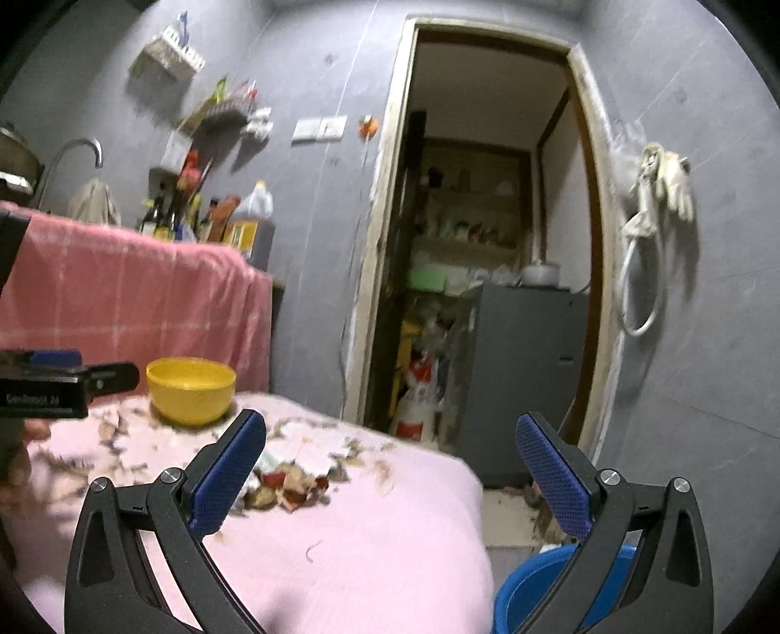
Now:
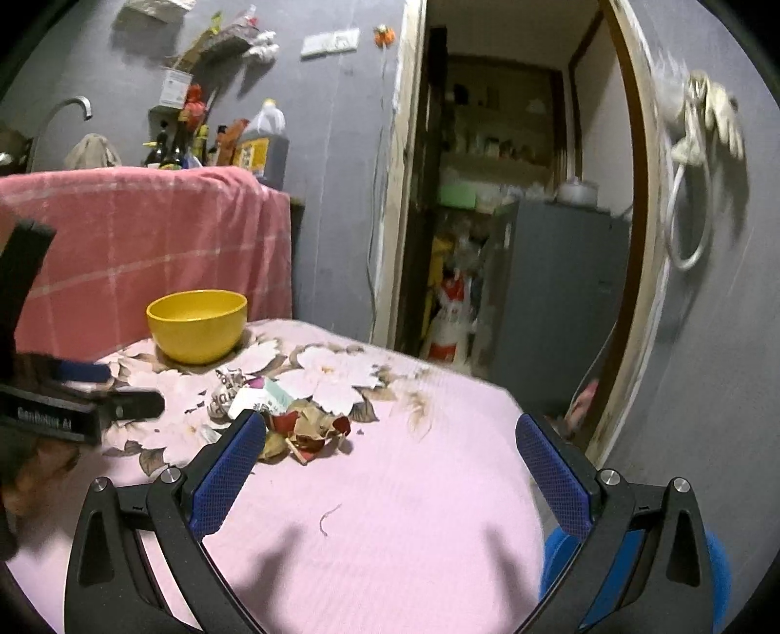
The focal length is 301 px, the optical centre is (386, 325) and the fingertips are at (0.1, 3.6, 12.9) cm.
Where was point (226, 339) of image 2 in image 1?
[216, 407]
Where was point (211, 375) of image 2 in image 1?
[203, 437]
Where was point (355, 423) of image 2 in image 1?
[331, 482]
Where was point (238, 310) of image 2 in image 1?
[229, 383]
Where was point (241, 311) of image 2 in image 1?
[231, 384]
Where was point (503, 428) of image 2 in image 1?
[455, 488]
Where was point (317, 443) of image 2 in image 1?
[300, 496]
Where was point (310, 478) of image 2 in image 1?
[296, 522]
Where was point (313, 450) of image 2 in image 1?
[297, 502]
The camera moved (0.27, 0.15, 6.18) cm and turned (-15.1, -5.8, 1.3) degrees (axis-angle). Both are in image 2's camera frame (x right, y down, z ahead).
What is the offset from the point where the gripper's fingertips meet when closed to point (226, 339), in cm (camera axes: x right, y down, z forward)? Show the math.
In image 1: (216, 407)
Lens distortion: too large to triangulate
Depth by eye ~ 31.3 cm
Right of the camera ~ -18.6 cm
Down from the camera ~ 1.7 cm
Offset = (right, down, depth) - fingertips = (-18.6, 1.7, 31.3) - (0.1, 3.6, 12.9) = (-18.7, -1.9, 18.4) cm
Between the fingers? no
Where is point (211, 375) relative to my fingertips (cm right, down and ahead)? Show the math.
In image 1: (203, 437)
Lens distortion: too large to triangulate
Depth by eye ~ 28.8 cm
Right of the camera ~ -19.4 cm
Down from the camera ~ 5.5 cm
Offset = (right, down, depth) - fingertips = (-19.4, 5.5, 28.8) - (0.1, 3.6, 12.9) = (-19.5, 1.9, 15.9) cm
Between the fingers? no
